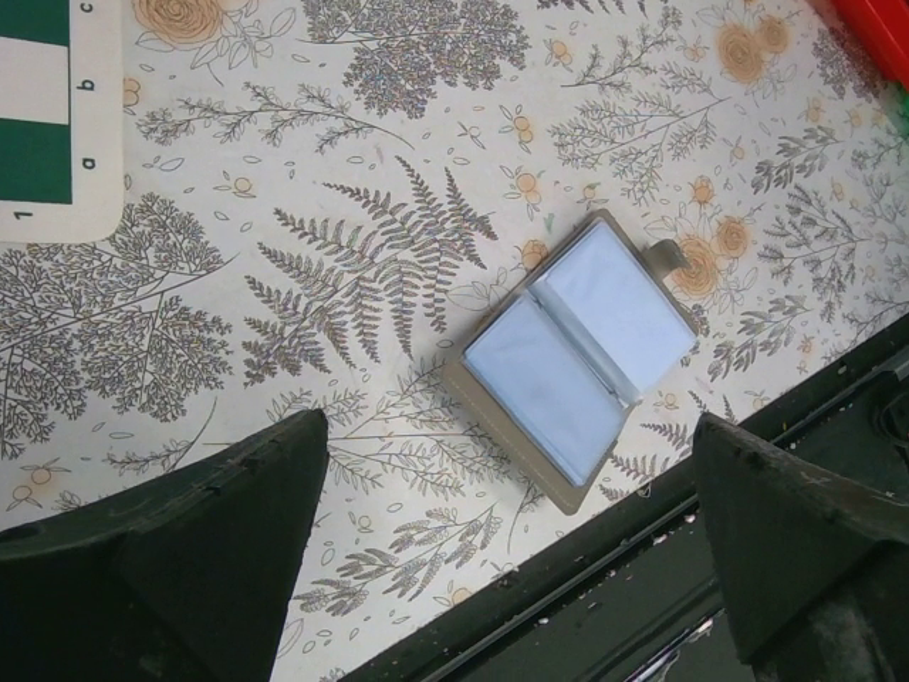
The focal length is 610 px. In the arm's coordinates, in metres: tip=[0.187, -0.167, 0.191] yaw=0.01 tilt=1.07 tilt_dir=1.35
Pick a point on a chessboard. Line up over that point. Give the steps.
Chessboard: at (16, 63)
Going straight down, the gripper lands at: (371, 431)
Error right in the image ≈ -0.163 m
Error up in the image ≈ 0.160 m
Image right, in the arm's axes = (cos(yaw), sin(yaw)) = (cos(0.01), sin(0.01)) = (1.000, 0.010)
Image up, in the arm's axes = (-sin(yaw), cos(yaw)) = (-0.010, 1.000)
Move = error right · image right + error up · image up = -0.163 · (1.000, 0.010) + 0.160 · (-0.010, 1.000) = (-0.165, 0.158) m
New position = tip + move = (0.187, -0.167) + (-0.165, 0.158) = (0.022, -0.009) m
Distance to move = √((-0.165)² + 0.158²) = 0.228 m
Lined up already (within 0.02 m)? 0.228 ≥ 0.02, so no
